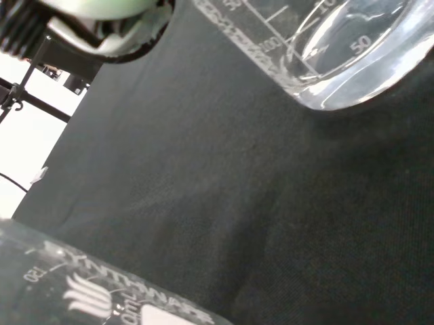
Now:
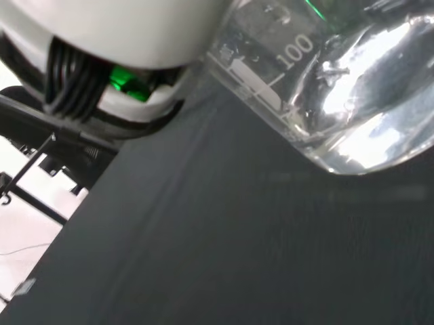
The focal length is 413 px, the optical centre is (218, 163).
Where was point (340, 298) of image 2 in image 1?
[269, 112]
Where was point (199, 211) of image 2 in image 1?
[171, 76]
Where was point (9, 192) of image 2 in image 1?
[19, 98]
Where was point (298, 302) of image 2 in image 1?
[236, 125]
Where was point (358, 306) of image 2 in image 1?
[281, 114]
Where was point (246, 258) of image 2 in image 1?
[202, 103]
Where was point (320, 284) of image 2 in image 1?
[256, 105]
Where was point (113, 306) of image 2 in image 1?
[101, 171]
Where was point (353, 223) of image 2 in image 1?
hidden
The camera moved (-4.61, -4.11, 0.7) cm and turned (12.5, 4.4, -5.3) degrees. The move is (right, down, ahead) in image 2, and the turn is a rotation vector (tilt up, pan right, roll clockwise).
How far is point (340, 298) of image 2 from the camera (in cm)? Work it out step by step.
Match in image 1: (269, 112)
Lens distortion: small
With the camera's turn undone = (269, 112) rotated by (-12.5, -4.4, 5.3) degrees = (237, 206)
Disparity in x = 237 - 340 = -103 px
Pixels from centre = 237 - 218 = 19 px
Depth = (focal length * move right - pixels from centre * move ahead) / disparity = (413 * (-4.61) - 19 * 0.7) / (-103) = (-1903.93 - 13.3) / (-103) = -1917.23 / (-103) = 18.6 cm
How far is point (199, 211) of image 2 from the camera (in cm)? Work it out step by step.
Match in image 1: (171, 76)
Lens distortion: small
With the camera's turn undone = (171, 76) rotated by (-12.5, -4.4, 5.3) degrees = (144, 161)
Disparity in x = 144 - 199 = -55 px
Pixels from centre = 144 - 218 = -74 px
Depth = (focal length * move right - pixels from centre * move ahead) / disparity = (413 * (-4.61) - (-74) * 0.7) / (-55) = (-1903.93 - (-51.8)) / (-55) = -1852.13 / (-55) = 33.7 cm
